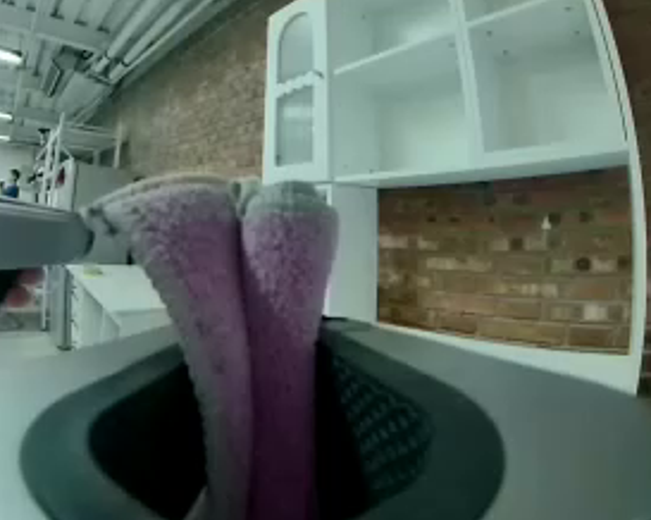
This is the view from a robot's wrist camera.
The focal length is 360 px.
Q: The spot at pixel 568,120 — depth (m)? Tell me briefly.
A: Roughly 0.78 m.
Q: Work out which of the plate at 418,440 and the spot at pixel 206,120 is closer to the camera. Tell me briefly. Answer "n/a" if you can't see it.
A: n/a
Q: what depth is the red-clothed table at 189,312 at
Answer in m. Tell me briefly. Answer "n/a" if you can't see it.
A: n/a
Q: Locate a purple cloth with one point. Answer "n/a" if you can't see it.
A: 246,349
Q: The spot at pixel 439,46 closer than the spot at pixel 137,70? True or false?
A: True.
